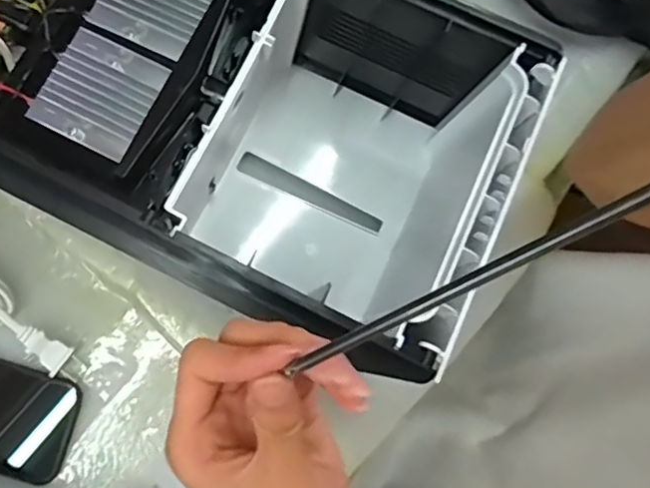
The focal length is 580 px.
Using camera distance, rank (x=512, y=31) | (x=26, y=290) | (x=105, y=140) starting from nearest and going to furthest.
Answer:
1. (x=105, y=140)
2. (x=512, y=31)
3. (x=26, y=290)

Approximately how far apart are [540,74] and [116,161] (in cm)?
25.0

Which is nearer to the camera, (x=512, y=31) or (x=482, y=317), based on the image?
(x=512, y=31)

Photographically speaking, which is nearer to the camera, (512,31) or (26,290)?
(512,31)

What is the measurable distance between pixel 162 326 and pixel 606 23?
44.2 centimetres

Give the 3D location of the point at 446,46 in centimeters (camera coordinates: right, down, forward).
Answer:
(7.2, -12.6, 37.7)

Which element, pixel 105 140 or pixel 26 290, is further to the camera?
pixel 26 290

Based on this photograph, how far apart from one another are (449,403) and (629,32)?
346 mm

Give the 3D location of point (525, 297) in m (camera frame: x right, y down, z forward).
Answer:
(0.158, 0.041, 0.526)

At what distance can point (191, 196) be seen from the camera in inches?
16.83

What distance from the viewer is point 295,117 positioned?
1.475ft

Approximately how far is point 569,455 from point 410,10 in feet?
0.951

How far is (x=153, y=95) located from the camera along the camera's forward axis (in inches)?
12.82

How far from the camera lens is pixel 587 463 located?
38.7 centimetres

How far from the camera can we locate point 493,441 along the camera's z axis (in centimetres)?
48.5

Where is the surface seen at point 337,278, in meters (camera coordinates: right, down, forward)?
(0.004, 0.024, 0.449)

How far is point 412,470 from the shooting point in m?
0.512

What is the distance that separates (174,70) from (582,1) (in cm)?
37.0

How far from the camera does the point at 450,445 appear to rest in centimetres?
50.7

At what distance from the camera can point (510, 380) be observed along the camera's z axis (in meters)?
0.507

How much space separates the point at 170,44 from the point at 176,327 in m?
0.203

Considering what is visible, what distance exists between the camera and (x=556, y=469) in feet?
1.331

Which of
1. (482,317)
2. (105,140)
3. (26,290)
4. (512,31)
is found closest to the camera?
(105,140)
